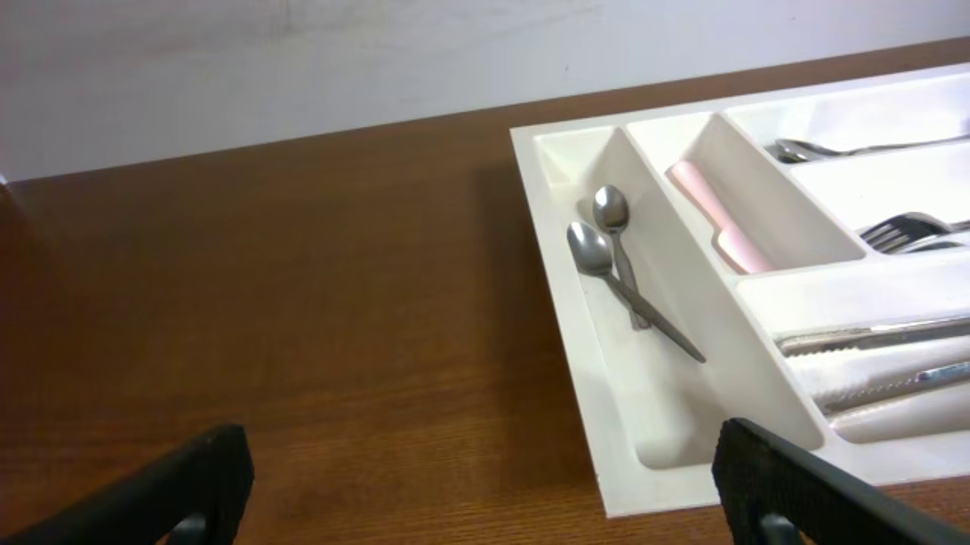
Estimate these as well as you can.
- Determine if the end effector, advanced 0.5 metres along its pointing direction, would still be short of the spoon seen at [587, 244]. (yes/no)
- no
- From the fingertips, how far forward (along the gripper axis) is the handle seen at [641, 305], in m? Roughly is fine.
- about 0.20 metres
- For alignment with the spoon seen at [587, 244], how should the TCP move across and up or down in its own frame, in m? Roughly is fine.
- right 0.07 metres; down 0.06 metres
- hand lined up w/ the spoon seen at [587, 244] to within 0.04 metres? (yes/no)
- no
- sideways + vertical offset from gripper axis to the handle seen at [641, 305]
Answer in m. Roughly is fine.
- right 0.10 metres; down 0.08 metres
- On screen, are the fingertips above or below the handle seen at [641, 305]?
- below
